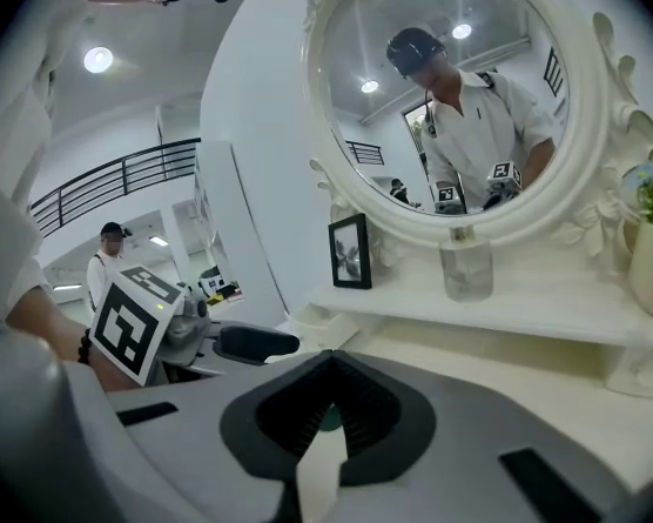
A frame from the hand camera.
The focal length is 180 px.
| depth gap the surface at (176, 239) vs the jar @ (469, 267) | 251 centimeters |
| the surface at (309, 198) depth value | 54 centimeters |
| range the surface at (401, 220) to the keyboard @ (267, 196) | not in this picture |
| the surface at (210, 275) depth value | 211 centimeters |
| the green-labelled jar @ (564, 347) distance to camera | no green-labelled jar visible |
